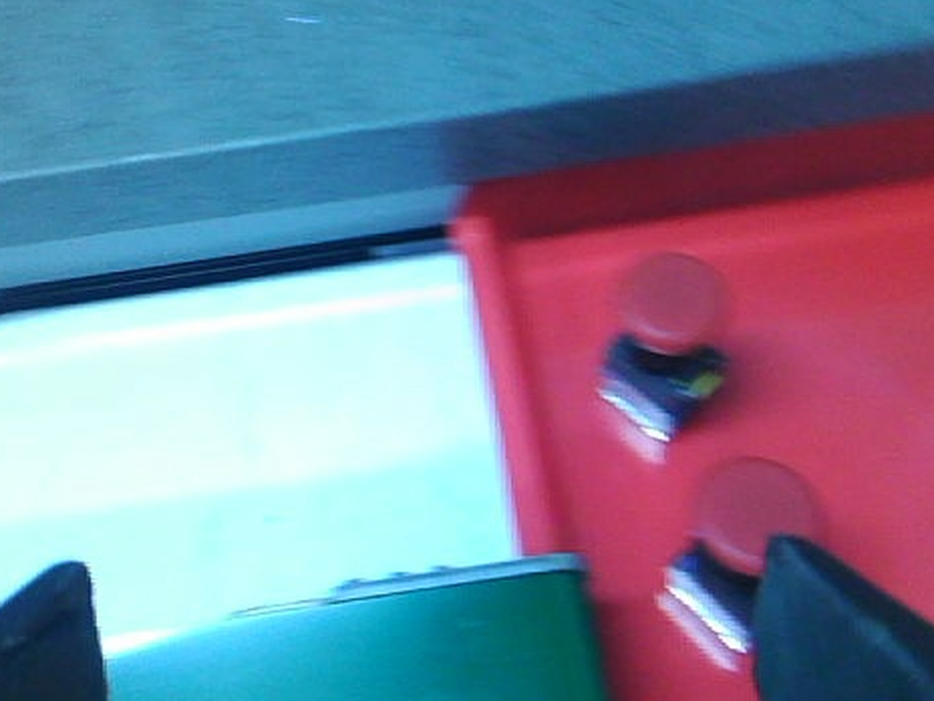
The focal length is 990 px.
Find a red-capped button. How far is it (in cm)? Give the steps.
Position in the image: (753, 500)
Edges: (703, 542), (802, 479)
Size in pixels = sqrt((802 - 703)^2 + (542 - 479)^2) = 117 px
True size ≈ 3.6 cm
Distance = focal length * true size / size in pixels = 990 * 3.6 / 117 = 30.5 cm
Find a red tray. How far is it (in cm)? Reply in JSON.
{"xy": [892, 256], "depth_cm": 42.3}
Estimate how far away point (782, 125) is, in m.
0.387
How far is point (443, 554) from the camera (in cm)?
38.2
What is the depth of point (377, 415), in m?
0.413
